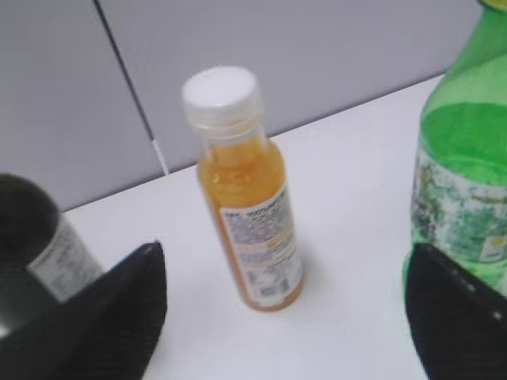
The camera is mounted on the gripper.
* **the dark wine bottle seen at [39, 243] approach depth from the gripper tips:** 78 millimeters
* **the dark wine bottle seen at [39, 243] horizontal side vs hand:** left
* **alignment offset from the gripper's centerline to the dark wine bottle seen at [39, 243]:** 118 millimeters to the left, 37 millimeters down
